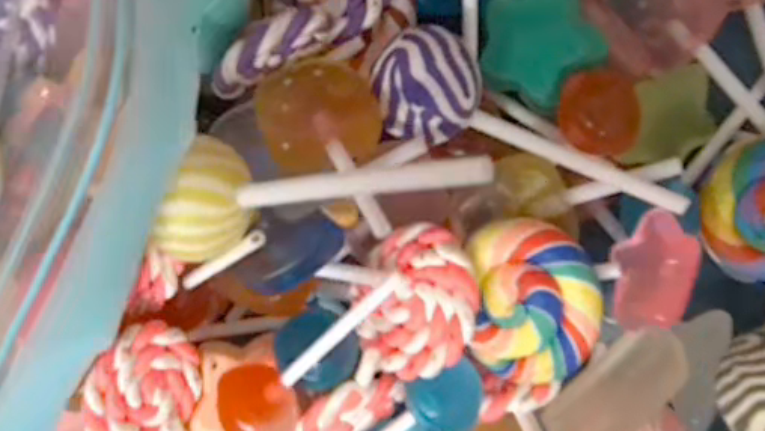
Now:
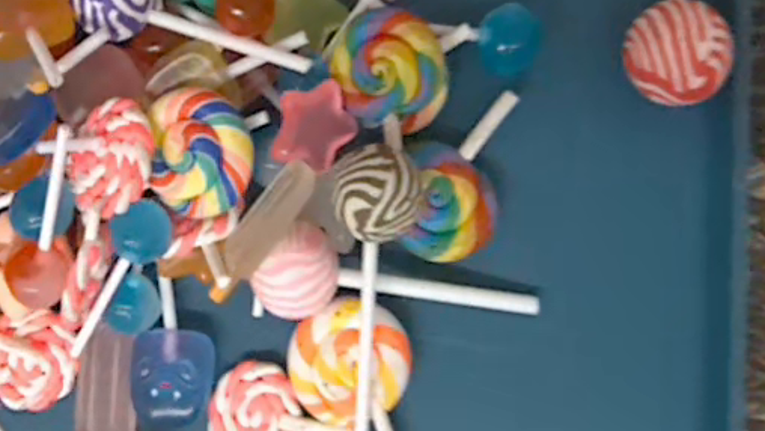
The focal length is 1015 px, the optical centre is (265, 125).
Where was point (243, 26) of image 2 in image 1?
[593, 141]
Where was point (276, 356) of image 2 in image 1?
out of view
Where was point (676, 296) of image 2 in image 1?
out of view
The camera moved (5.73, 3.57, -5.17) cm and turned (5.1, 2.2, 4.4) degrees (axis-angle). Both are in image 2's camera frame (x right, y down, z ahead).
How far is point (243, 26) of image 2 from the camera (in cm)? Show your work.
In image 1: (593, 141)
Lens distortion: small
Without the rotation = (593, 141) rotated by (-5.1, -2.2, -4.4) degrees = (555, 207)
Shift in x = 555 - 243 = 312 px
Pixels from centre = 555 - 265 = 290 px
Depth = (focal length * move right - pixels from centre * move ahead) / shift = (1015 * 5.73 - 290 * (-5.17)) / 312 = (5815.95 - (-1499.3)) / 312 = 7315.25 / 312 = 23.4 cm
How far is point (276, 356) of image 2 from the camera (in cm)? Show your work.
In image 1: out of view, so can't triangulate
Estimated depth ≈ 24.1 cm
